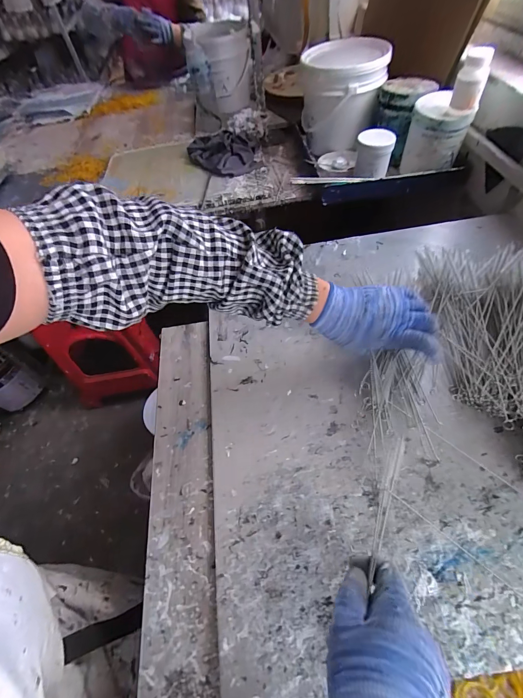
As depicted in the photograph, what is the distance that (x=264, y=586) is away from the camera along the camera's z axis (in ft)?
1.032

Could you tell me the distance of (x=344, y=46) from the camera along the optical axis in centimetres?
80.4

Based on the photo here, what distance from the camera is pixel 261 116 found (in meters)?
0.934

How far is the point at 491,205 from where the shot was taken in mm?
731

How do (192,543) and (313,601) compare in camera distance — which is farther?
(192,543)

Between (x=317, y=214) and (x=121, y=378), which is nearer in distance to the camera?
(x=317, y=214)

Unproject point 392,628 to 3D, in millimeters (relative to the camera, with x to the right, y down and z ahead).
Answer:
(90, 191, 217)

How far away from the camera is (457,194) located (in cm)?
74.2

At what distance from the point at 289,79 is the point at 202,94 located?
363 millimetres

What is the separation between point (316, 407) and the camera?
1.370 feet

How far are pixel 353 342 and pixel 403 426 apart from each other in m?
0.119

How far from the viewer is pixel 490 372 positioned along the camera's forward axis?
0.391 m

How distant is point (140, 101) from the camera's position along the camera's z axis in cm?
130.8

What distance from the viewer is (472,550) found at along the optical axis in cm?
31.5

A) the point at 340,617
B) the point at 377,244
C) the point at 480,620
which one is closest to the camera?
the point at 340,617

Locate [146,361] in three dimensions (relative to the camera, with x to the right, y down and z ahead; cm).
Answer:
(-41.2, 4.5, 112.9)

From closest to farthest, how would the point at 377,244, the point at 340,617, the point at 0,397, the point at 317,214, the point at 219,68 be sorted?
the point at 340,617 < the point at 377,244 < the point at 317,214 < the point at 219,68 < the point at 0,397

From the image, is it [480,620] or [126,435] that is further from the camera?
[126,435]

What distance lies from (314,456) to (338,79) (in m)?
0.815

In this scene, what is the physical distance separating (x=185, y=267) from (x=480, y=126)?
741 mm

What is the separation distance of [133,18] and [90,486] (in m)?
1.783

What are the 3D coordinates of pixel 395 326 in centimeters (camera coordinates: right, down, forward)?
(16.0, -2.7, 37.8)

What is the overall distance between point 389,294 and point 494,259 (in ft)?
0.697
